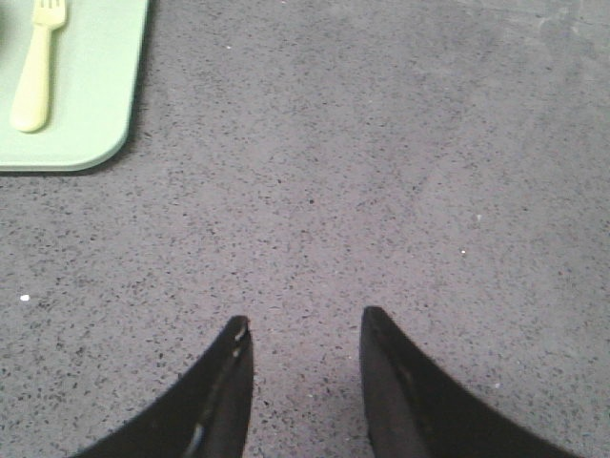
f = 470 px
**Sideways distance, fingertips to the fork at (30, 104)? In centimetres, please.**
left 19.6 centimetres

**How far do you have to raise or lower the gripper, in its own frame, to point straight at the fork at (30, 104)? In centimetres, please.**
up 2.9 centimetres

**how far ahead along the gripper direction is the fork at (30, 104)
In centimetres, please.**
approximately 24.2 centimetres

